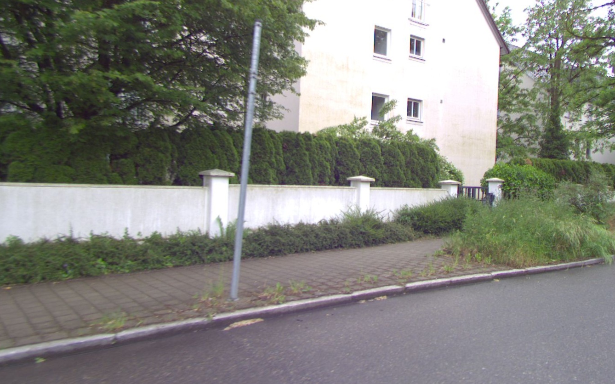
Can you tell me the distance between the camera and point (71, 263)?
658 cm

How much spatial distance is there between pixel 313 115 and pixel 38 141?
1070 centimetres

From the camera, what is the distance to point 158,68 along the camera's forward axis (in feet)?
31.2

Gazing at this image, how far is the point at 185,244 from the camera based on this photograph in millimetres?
7659

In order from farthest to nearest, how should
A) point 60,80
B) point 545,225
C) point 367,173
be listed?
1. point 367,173
2. point 545,225
3. point 60,80

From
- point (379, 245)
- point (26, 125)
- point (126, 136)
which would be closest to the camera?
point (26, 125)

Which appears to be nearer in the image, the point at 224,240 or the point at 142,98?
the point at 224,240

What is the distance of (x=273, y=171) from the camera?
9901mm

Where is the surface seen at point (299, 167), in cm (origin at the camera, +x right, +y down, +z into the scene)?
(-16, -52, 1023)

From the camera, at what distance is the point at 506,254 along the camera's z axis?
25.9 feet

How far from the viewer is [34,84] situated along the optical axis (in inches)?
271

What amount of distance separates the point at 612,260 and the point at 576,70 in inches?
833

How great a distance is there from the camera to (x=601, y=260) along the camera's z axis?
8.70m

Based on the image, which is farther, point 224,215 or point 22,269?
point 224,215

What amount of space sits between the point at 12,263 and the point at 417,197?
372 inches

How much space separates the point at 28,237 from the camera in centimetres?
692

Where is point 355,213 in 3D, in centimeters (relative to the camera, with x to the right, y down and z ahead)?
(112, 49, 1063)

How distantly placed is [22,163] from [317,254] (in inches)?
194

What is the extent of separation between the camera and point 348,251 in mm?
8813

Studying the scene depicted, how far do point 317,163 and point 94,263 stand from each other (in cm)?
526

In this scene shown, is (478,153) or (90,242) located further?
(478,153)

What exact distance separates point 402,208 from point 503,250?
397 centimetres

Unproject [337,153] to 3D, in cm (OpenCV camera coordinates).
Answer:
(75, -94, 1143)
